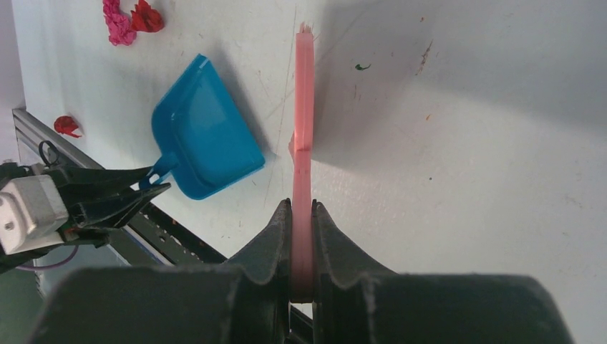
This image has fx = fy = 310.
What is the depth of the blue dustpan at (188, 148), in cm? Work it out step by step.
Real size ≈ 12.1 cm
Edges: (161, 99), (213, 193)
Size in pixels = √((213 - 161)² + (193 - 99)²) = 107 px
Depth = focal length × real size / size in pixels = 310 × 12.1 / 107 = 35.1 cm
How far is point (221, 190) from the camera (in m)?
0.36
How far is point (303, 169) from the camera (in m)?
0.15
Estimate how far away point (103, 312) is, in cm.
3.1
